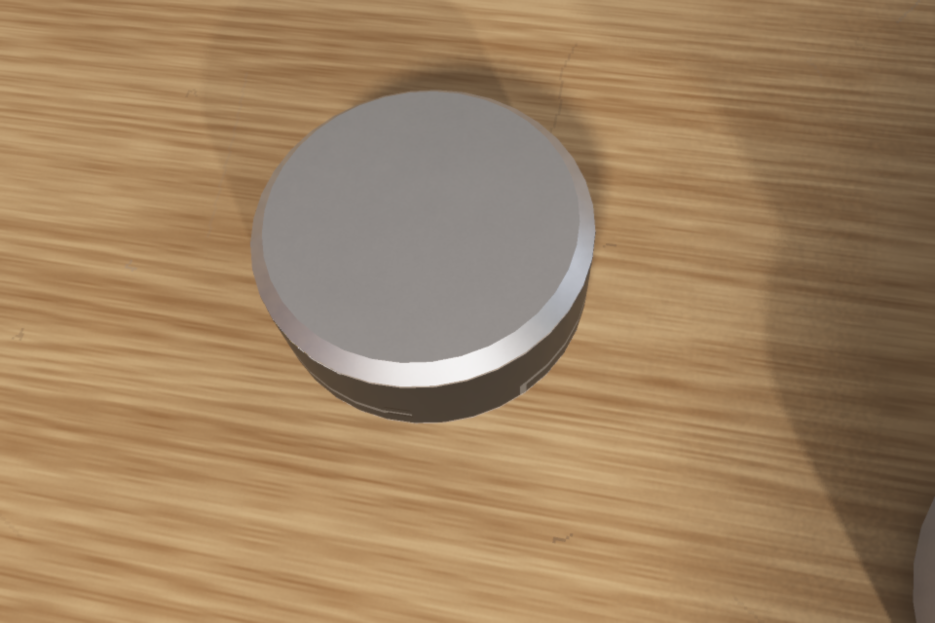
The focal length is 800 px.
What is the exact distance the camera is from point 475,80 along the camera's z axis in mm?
256

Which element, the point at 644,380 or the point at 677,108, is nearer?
the point at 644,380

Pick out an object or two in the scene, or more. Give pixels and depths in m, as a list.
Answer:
- can [426,254]: 0.188 m

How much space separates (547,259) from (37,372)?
144mm

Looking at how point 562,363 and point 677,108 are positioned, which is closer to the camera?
point 562,363

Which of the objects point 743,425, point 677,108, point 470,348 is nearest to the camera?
point 470,348

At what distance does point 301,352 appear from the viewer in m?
0.188

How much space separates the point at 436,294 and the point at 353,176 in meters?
0.040

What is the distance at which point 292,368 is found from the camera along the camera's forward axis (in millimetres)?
216

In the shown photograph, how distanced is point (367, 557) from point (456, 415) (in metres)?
0.040

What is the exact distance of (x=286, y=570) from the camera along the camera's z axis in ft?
0.632

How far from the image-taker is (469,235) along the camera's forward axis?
0.190 metres

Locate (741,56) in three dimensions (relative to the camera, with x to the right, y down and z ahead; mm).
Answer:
(87, -81, 254)

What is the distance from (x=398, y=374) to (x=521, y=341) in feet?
0.093

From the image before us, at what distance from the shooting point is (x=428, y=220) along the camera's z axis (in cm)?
19.3

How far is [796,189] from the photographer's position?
231 millimetres

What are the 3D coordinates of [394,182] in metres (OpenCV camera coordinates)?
(-0.018, -0.032, 0.198)

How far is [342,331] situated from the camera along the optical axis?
0.594ft
